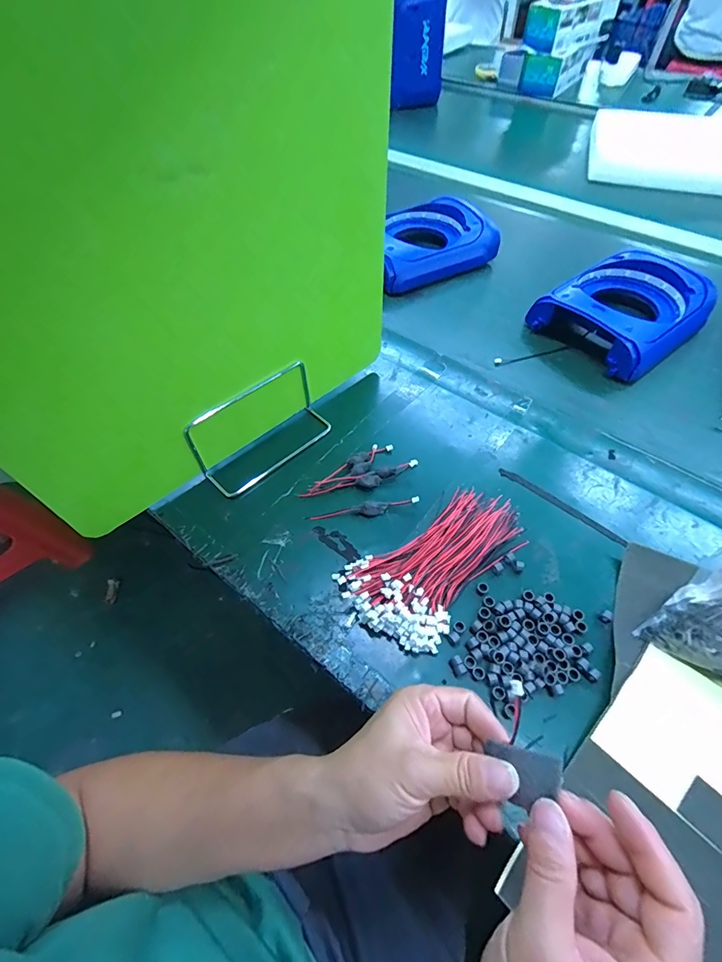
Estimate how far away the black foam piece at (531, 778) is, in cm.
22.3
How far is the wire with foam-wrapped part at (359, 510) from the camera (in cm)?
43.3
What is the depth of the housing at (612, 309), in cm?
58.9
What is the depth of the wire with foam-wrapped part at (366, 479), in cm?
45.4
